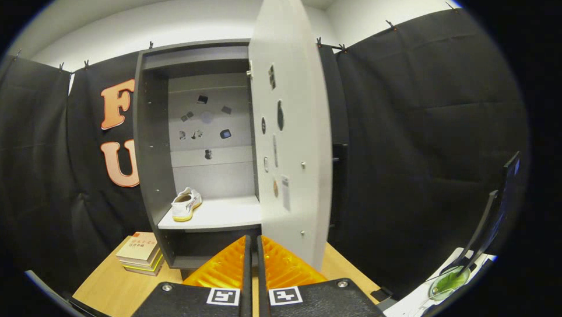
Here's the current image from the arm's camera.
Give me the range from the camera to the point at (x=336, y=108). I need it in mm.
1109 millimeters
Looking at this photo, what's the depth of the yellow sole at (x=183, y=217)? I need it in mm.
496 millimeters
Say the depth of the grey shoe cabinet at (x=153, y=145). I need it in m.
0.514 meters
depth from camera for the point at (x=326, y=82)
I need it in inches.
42.3 inches
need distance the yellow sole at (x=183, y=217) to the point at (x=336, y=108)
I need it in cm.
104.3 centimeters
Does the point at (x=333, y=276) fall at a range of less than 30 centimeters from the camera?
no
